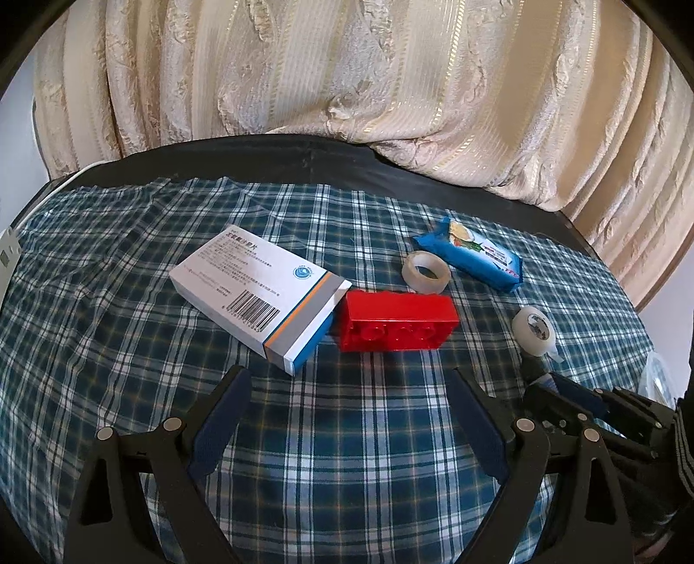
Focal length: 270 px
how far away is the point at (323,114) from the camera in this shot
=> 12.7 inches.
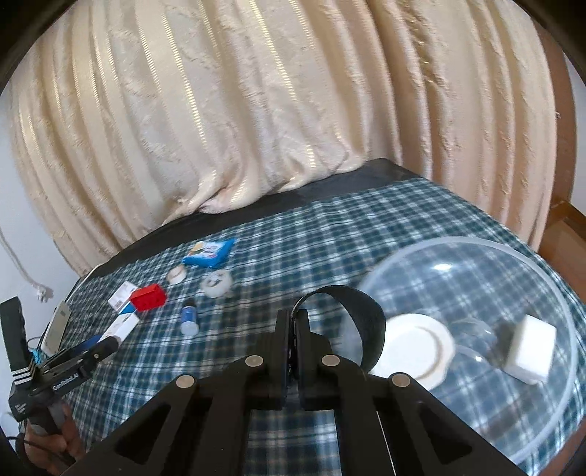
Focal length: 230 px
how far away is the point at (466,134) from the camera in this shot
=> 20.0 inches.
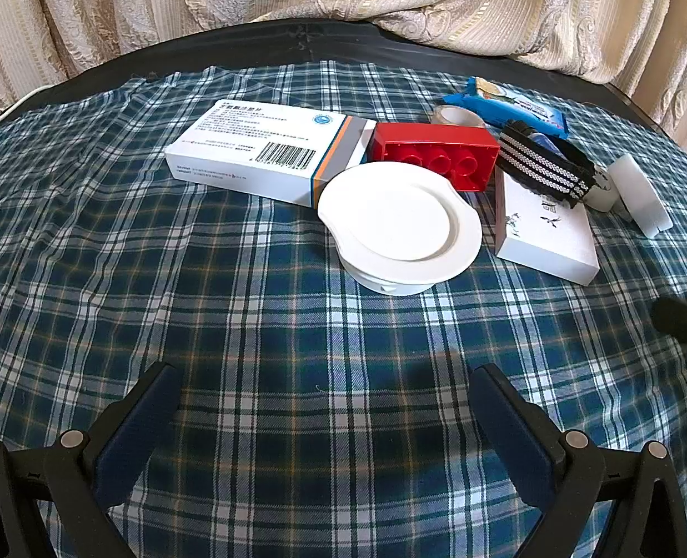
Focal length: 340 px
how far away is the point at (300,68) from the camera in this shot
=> 10.6 inches.
